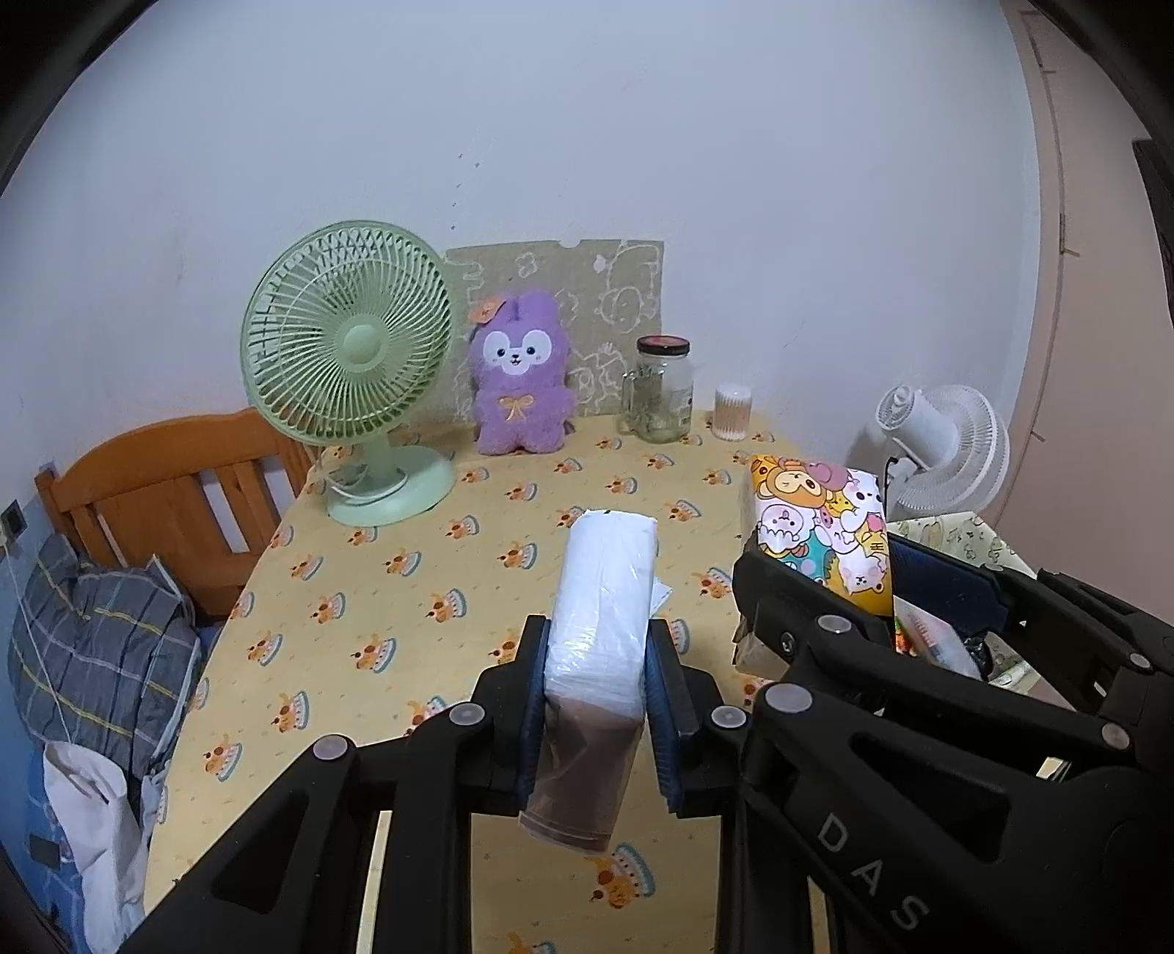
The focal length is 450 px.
> Which sits closer to the frame's left border: the green desk fan or the white plastic-wrapped soft pack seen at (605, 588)?
Options: the white plastic-wrapped soft pack | the green desk fan
the green desk fan
> A tray lid slides in from the camera's right side. Which is hidden last: the white plastic-wrapped soft pack or the green desk fan?
Options: the green desk fan | the white plastic-wrapped soft pack
the green desk fan
> Switching sharp focus from the white plastic-wrapped soft pack to the purple plush toy, should the focus distance move farther or nearer?
Options: farther | nearer
farther
> Suppose a person claims the green desk fan is farther from the lens than the white plastic-wrapped soft pack. Is that person wrong or right?
Options: right | wrong
right
